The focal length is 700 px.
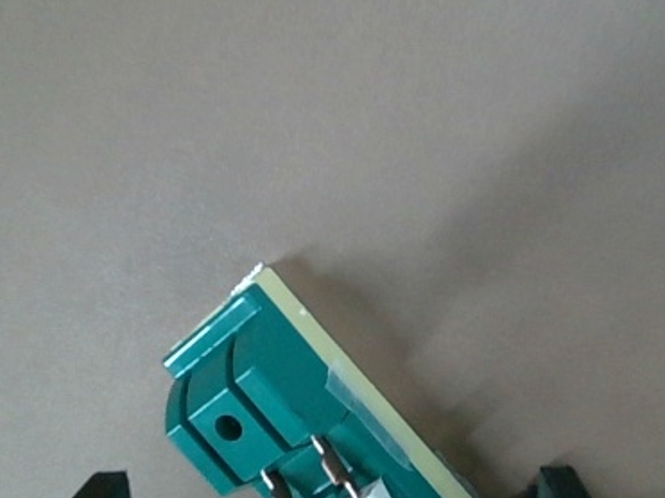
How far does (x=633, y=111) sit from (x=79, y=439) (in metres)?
0.240

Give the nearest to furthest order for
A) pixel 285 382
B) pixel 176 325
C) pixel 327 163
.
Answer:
1. pixel 285 382
2. pixel 327 163
3. pixel 176 325

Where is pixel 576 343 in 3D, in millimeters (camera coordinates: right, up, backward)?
(80, -31, -224)

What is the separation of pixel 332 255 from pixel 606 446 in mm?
113

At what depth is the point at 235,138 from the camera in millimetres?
237

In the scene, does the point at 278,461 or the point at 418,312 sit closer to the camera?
the point at 278,461

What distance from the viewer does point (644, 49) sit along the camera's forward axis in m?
0.195

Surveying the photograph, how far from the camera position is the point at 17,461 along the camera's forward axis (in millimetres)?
299

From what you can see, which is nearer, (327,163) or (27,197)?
(327,163)

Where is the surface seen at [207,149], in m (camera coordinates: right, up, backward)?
(-0.042, 0.034, -0.241)

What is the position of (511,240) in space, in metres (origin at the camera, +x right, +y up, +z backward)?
(0.058, 0.003, -0.221)

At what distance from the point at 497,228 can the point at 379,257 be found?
41mm

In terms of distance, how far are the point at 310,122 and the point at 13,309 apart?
0.143 metres

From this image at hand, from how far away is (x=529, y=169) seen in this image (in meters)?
0.213

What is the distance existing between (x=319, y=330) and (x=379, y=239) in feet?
0.123

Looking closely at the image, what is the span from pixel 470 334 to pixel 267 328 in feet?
0.223

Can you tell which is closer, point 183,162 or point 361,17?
point 361,17

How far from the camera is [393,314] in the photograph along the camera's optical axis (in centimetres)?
23.8

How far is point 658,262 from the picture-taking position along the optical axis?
210mm

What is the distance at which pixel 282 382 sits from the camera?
209mm

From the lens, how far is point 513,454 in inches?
9.43

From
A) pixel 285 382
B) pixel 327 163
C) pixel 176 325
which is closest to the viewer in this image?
pixel 285 382

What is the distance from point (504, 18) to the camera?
0.670 ft
